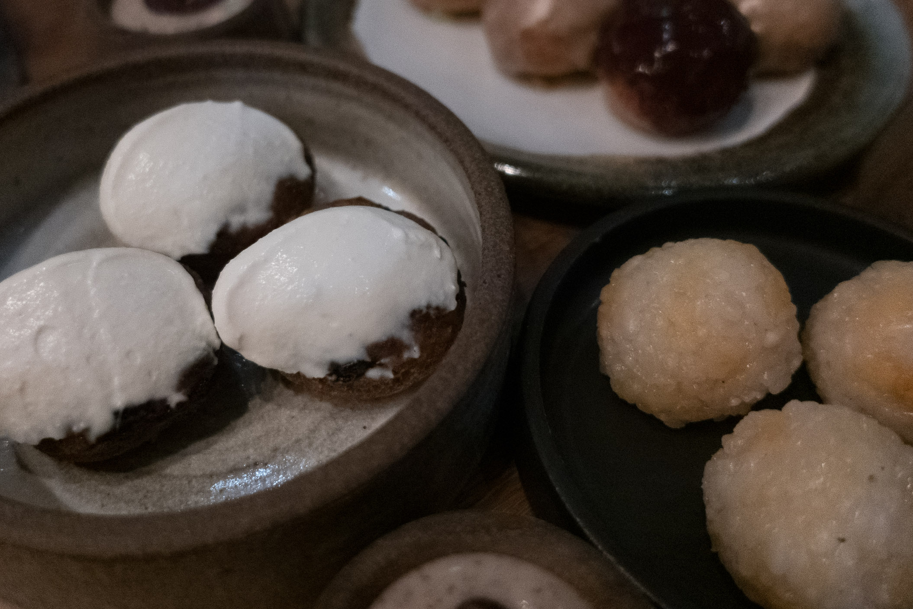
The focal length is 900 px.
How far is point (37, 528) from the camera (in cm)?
15.8
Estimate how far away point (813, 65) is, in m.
0.286
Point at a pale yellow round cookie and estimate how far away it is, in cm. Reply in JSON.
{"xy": [698, 331], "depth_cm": 20.2}
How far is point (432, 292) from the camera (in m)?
0.197
